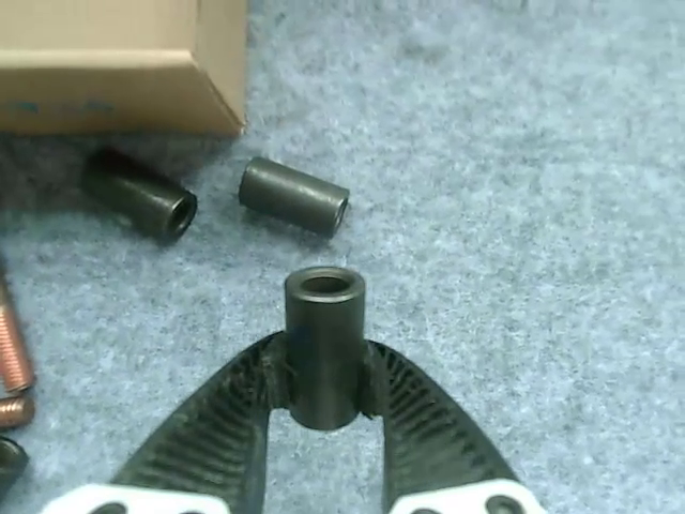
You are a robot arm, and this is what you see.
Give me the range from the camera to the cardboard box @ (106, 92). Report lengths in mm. approximately 134mm
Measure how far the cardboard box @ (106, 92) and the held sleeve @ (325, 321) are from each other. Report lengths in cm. approximately 9.2cm
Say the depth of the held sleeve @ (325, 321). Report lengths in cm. approximately 10.4cm
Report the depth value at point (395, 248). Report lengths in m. approximately 0.173m
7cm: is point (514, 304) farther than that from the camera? yes
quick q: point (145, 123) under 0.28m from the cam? yes
